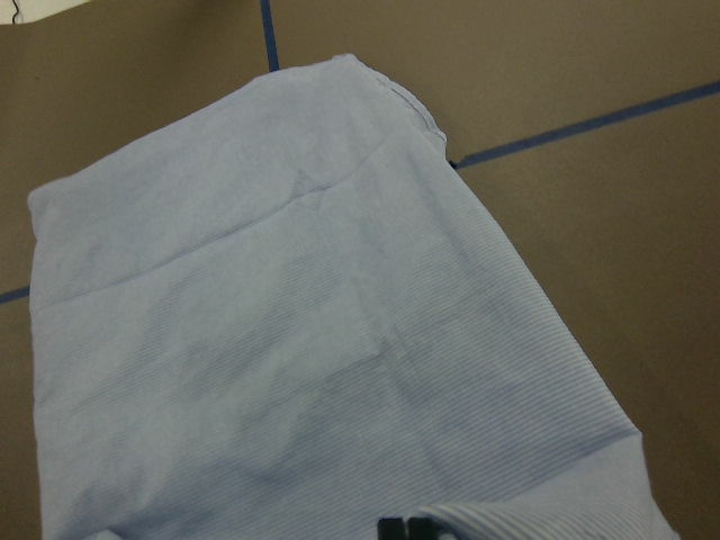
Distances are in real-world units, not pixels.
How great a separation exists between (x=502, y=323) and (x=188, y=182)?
289 mm

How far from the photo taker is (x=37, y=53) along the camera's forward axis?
2.010 feet

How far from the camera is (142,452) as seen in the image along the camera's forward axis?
341mm

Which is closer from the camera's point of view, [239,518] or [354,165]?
[239,518]

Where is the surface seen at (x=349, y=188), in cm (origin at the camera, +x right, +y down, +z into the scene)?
(-0.9, -6.2, 40.3)

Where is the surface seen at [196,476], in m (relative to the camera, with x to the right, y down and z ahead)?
(-0.103, 0.130, 0.324)

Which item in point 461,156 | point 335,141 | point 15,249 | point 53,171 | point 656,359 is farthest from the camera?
point 53,171

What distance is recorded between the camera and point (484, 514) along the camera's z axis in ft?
0.522

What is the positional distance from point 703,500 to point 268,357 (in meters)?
0.262

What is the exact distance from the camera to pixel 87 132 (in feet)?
1.715

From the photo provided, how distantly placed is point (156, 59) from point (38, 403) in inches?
14.39

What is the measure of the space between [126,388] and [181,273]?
92 mm

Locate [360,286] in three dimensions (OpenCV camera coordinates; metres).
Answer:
(-0.001, 0.012, 0.359)

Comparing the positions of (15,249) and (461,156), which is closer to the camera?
(461,156)

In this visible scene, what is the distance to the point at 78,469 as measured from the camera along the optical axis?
347 mm

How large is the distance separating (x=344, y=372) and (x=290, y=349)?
42 mm

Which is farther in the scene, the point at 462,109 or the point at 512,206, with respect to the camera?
the point at 462,109

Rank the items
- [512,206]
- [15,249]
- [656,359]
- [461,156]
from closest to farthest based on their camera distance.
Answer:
1. [656,359]
2. [512,206]
3. [461,156]
4. [15,249]

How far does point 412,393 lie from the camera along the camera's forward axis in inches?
12.62

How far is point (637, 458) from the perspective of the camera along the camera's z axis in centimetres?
26.9

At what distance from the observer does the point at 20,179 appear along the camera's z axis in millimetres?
512

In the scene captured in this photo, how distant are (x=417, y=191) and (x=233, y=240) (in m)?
0.148

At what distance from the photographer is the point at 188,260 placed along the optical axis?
16.06 inches
